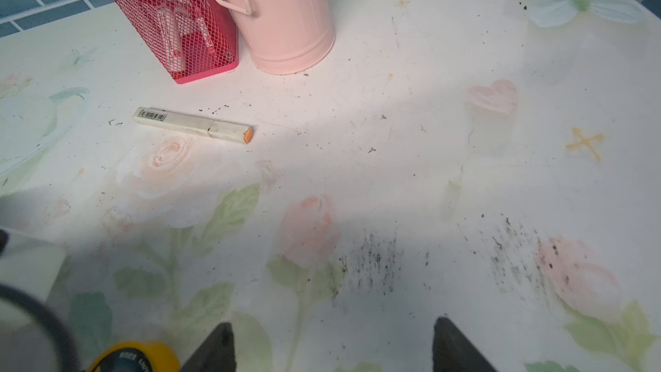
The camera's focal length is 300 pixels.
If you convert top-origin pixel y to y-up coordinates using y' = height - y, which has the larger y', the yellow sealing tape spool at x=132, y=371 or the barcode at x=150, y=115?
=> the barcode
If a cord tied at the lens exactly reached the barcode at x=150, y=115, would it be too short for the yellow sealing tape spool at x=132, y=371?
=> no
